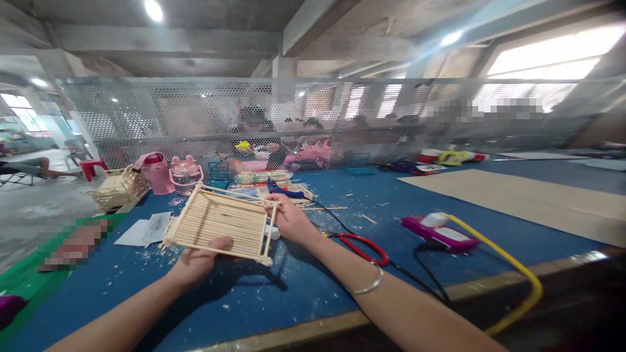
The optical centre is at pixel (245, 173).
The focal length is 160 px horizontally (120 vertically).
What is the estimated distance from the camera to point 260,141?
3.597 ft

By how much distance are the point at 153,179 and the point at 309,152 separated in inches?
30.03

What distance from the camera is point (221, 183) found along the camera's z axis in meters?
0.65

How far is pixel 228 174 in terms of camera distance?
26.44 inches

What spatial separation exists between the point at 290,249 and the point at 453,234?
33.0 centimetres

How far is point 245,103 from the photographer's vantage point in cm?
515.8

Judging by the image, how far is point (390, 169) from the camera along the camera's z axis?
2.452 feet

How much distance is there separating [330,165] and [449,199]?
400 millimetres

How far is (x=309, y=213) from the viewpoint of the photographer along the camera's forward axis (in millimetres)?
445

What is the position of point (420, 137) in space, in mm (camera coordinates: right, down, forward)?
(1507, -412, 1339)

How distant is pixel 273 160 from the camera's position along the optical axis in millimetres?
772

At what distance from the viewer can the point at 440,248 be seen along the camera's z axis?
0.996 feet

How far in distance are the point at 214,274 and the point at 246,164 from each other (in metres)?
0.65

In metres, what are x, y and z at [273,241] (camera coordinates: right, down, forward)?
(0.062, 0.201, 0.346)

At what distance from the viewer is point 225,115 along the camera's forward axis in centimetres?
621.0

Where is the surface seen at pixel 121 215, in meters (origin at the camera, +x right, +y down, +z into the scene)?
(-0.391, 0.178, 0.491)

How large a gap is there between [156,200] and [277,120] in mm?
3763

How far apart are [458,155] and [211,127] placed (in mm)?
7659
